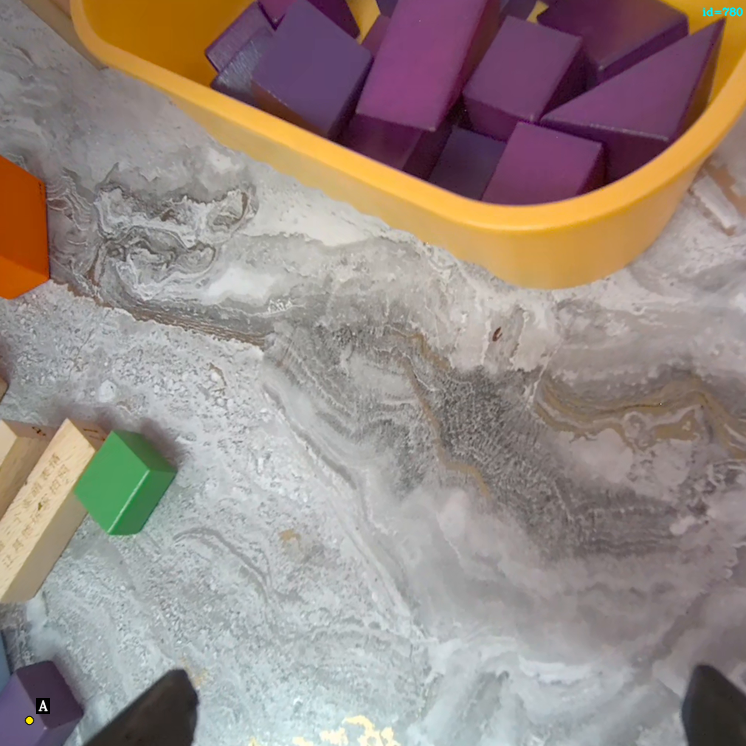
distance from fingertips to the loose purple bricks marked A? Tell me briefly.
19.8 cm, roughly.
